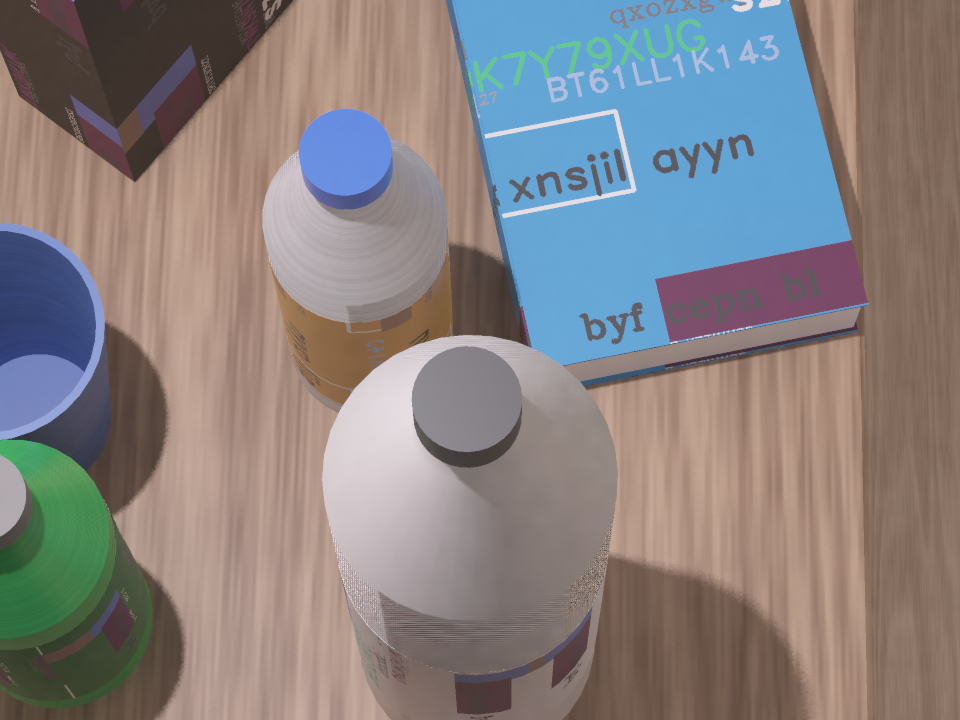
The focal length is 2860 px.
### In this picture, how far from the camera is the bottle at (356, 252) in millimetres? Roughly is fine.
About 948 mm.

### Find the distance between the point at (615, 232) and the camera. Measure in millimetres. Roughly is fine.
About 1084 mm.

### Find the depth of the point at (521, 568). Measure in millimetres. Roughly is fine.
About 824 mm.

### Looking at this photo, what's the depth of the point at (848, 137) in millimetres? Roughly is fine.
About 1130 mm.

### What distance is the point at (41, 12) from the camera at in millimetres? Roughly is fine.
About 1006 mm.

### What distance separates the point at (616, 354) from the camera in millimetres? Roughly is fine.
About 1069 mm.

